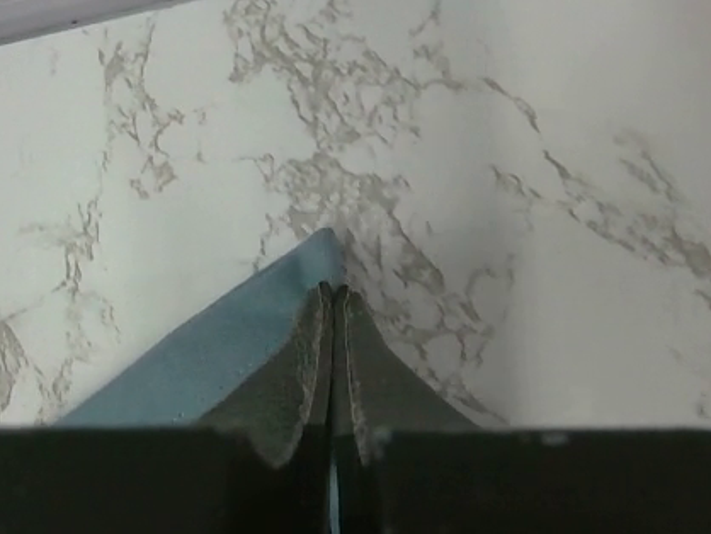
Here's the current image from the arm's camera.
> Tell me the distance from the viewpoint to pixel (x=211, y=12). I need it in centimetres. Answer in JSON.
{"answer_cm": 16.6}
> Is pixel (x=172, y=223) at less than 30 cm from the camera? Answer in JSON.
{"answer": true}
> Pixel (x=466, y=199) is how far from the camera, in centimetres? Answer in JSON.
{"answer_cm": 15.2}
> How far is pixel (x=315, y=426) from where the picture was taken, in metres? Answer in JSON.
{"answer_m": 0.079}
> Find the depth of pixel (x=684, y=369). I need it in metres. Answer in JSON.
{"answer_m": 0.143}
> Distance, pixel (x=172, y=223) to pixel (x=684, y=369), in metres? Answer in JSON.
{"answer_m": 0.122}
